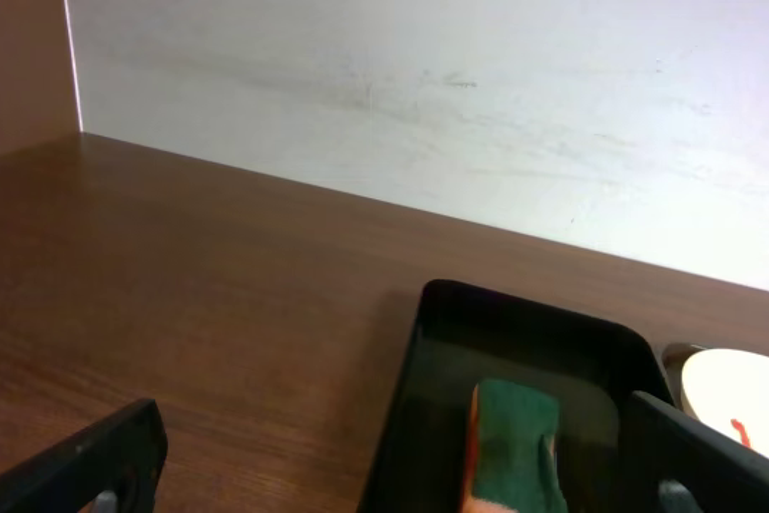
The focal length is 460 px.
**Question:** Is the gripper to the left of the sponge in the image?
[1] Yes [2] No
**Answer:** 1

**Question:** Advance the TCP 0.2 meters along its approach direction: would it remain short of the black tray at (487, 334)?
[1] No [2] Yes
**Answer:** 2

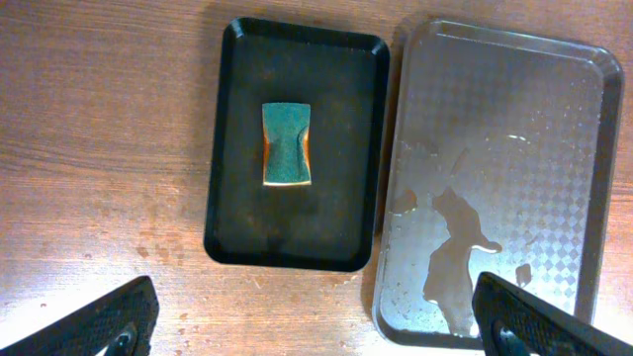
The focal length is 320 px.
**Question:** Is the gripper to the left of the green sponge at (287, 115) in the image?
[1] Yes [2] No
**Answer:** 2

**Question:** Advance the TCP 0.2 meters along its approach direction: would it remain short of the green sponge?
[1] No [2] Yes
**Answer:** 2

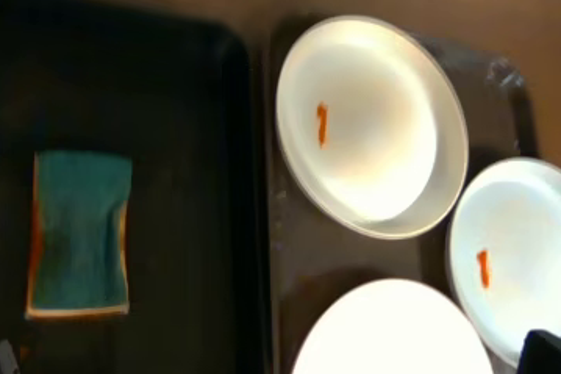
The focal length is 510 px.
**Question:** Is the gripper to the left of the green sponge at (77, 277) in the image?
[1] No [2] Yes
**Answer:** 1

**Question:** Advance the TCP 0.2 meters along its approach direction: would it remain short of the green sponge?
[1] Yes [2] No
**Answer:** 2

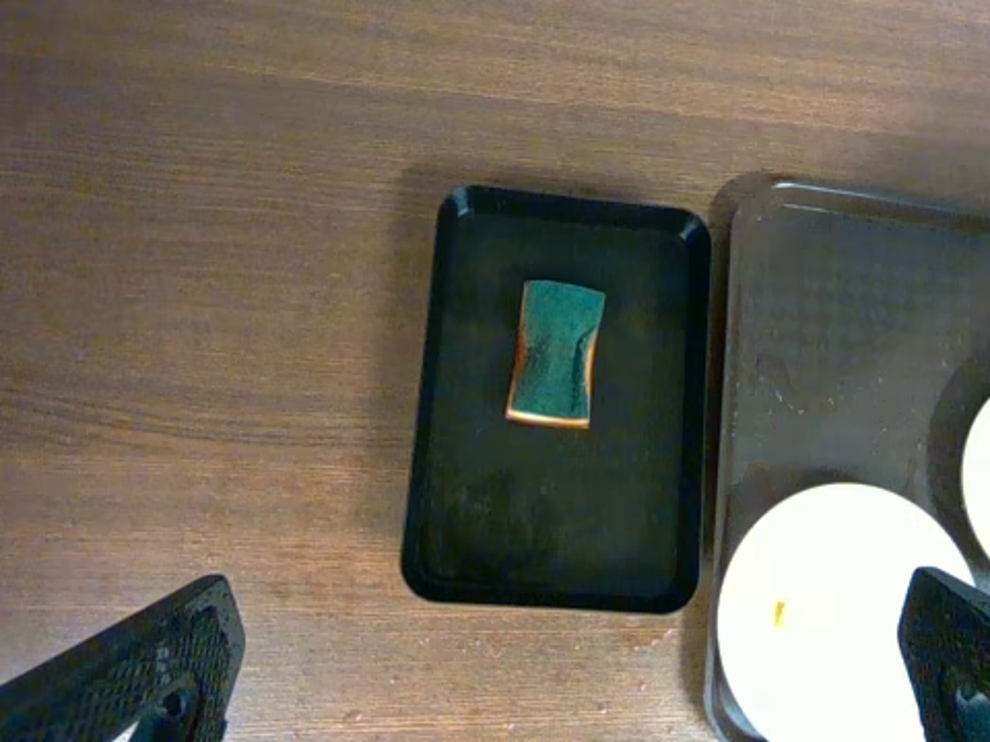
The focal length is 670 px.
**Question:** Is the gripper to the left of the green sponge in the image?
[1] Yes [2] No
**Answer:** 2

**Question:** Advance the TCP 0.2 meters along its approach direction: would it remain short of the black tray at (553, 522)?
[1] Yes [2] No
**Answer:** 1

